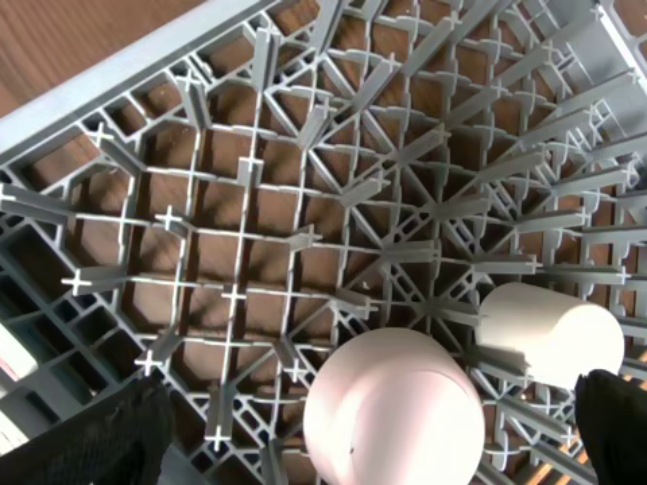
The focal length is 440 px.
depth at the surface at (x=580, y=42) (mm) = 367
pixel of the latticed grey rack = (x=243, y=202)
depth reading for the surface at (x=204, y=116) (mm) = 318
